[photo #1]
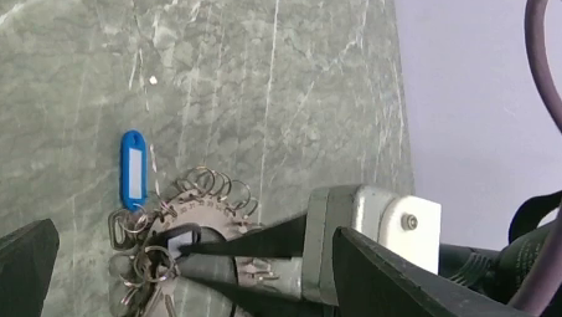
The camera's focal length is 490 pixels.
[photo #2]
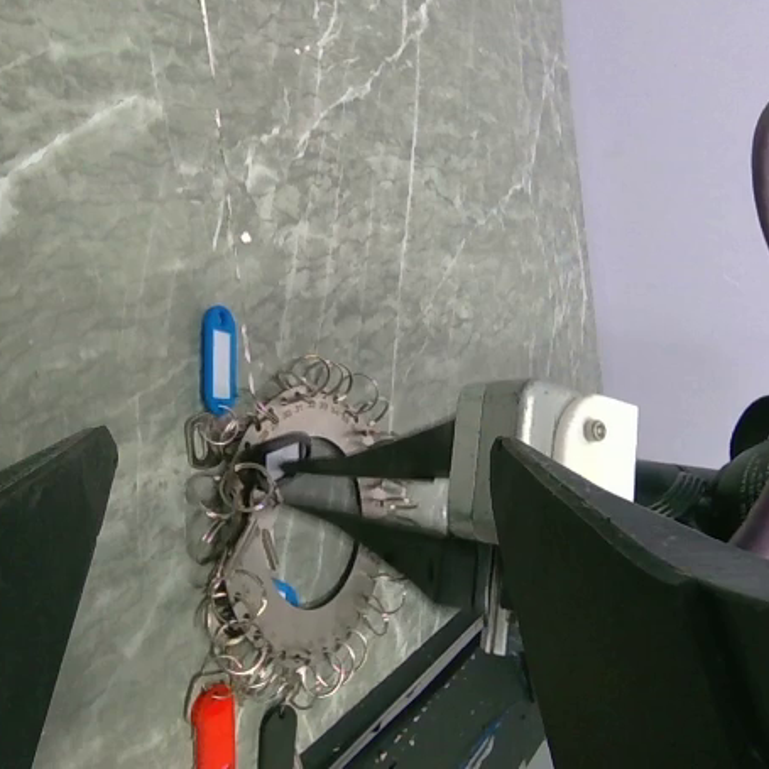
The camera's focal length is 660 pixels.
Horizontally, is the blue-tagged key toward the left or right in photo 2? left
